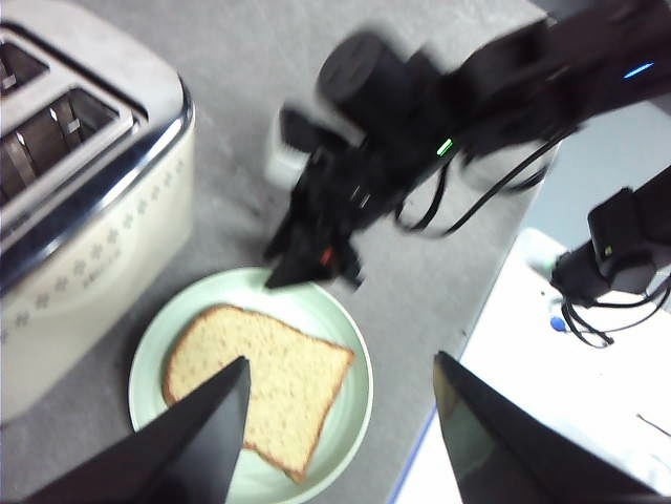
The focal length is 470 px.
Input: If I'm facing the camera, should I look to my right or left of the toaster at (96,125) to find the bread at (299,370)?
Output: left
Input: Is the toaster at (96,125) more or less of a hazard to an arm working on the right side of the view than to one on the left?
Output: less
